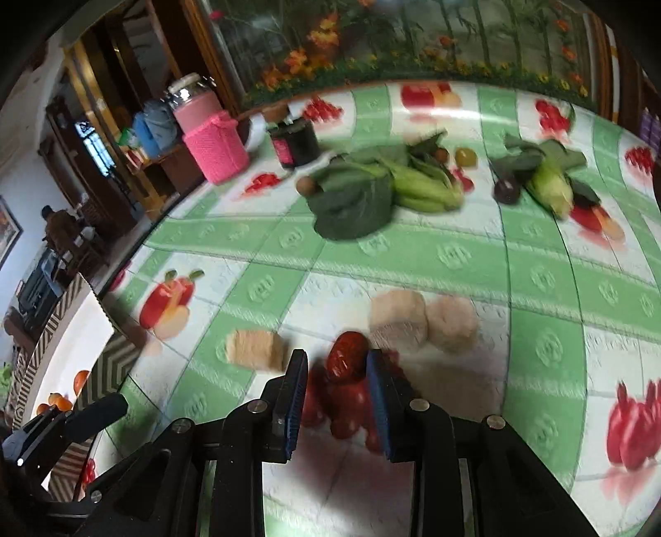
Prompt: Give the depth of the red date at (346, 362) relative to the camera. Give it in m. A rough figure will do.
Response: Roughly 0.12 m.

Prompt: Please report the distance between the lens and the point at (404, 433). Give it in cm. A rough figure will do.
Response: 7 cm or so.

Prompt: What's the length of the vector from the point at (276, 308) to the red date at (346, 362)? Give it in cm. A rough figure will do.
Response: Around 7 cm, point to point.

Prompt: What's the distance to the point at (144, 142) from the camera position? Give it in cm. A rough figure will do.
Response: Around 107 cm.

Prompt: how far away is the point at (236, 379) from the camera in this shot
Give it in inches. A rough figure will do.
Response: The point at (236, 379) sits about 6 in away.

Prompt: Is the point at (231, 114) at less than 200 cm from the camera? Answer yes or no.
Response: Yes.

